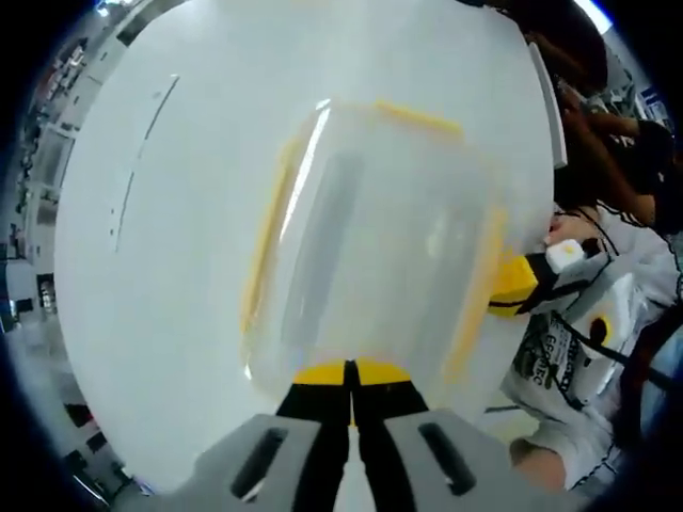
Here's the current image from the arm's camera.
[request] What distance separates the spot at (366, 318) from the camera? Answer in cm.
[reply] Looks like 18.9 centimeters.
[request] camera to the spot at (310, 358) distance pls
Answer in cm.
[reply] Its depth is about 19.2 centimeters.
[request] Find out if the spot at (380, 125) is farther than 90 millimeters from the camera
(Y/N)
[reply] Y.
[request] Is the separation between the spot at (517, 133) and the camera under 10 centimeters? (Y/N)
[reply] N.
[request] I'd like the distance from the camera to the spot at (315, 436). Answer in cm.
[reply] 4.8 centimeters from the camera.
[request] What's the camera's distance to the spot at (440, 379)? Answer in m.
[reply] The camera is 0.190 meters from the spot at (440, 379).
